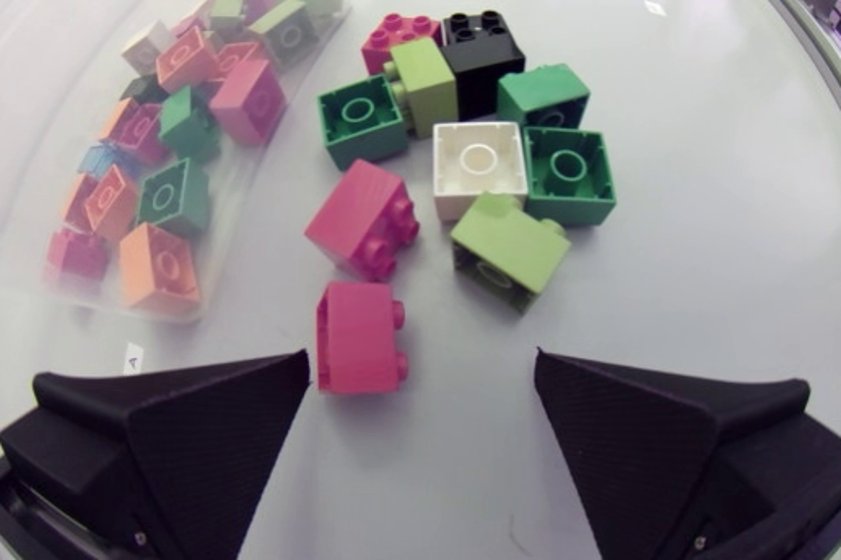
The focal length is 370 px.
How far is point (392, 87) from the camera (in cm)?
13.5
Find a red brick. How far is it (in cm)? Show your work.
Pixel: (358, 337)
Edge pixels: (361, 282), (361, 393)
Size in the image = 393 - 282 = 111 px
True size: about 3.0 cm
Depth = focal length * true size / size in the image = 370 * 3.0 / 111 = 10.0 cm
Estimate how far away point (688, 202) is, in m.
0.132
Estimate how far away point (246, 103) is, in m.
0.141
